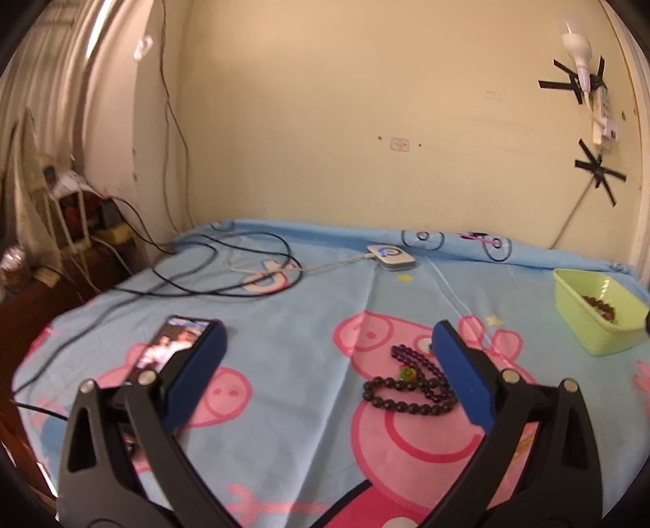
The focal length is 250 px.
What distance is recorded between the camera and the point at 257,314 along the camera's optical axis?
281 mm

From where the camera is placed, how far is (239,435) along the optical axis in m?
0.137

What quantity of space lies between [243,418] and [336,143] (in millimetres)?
464

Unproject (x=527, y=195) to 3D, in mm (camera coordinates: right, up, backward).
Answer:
(403, 128, -376)

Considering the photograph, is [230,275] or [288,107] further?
[288,107]

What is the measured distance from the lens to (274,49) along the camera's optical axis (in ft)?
1.304

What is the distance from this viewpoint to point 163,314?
262mm

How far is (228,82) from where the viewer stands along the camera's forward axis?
1.475 feet

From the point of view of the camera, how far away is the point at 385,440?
136 millimetres

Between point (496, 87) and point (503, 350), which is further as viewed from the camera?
point (496, 87)

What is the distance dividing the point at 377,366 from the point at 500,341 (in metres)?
0.145

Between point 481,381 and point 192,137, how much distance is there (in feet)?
2.309

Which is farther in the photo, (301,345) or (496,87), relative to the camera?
(496,87)

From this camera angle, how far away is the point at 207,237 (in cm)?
52.0

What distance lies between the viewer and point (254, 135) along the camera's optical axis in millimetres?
488

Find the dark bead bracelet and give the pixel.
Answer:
[406, 386]

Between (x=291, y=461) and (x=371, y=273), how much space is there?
293 mm

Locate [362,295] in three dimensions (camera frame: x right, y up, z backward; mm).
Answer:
(44, -48, -320)
